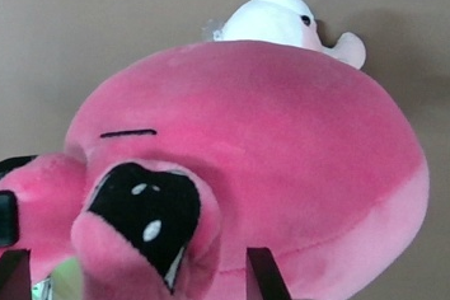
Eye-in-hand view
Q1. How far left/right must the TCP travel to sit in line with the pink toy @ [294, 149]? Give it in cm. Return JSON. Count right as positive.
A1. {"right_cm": 5.9}

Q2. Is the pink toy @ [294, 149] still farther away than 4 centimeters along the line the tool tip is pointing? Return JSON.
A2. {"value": false}

